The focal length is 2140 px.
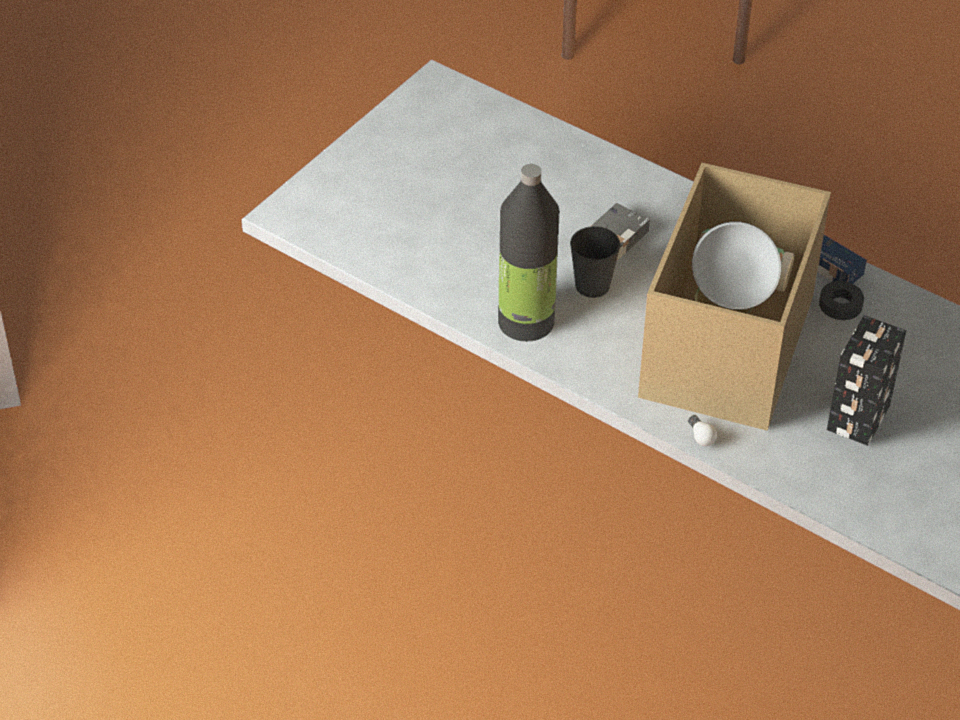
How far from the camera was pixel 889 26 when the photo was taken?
190.79 inches

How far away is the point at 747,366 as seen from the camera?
10.129ft

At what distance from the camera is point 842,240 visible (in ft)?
14.290

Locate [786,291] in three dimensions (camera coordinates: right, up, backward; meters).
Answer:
(0.483, 0.108, -3.365)

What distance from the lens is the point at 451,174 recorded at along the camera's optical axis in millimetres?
3556

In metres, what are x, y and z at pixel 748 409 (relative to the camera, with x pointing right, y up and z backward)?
(0.396, -0.073, -3.149)

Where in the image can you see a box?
(866, 380)

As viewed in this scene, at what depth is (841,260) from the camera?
11.060ft

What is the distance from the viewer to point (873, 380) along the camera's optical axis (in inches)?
120.18

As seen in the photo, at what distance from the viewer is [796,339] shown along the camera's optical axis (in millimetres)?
3262

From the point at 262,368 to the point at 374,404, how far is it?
0.775 feet

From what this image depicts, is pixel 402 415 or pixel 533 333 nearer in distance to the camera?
pixel 533 333

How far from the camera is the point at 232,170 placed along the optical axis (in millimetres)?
4488

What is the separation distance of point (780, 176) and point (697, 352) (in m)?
1.472

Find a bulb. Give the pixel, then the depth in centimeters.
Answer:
(702, 431), 312.4 centimeters

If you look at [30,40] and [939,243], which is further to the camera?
[30,40]

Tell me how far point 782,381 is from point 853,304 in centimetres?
21.1

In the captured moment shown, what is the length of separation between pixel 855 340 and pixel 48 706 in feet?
4.850

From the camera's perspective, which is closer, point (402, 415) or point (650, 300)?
point (650, 300)
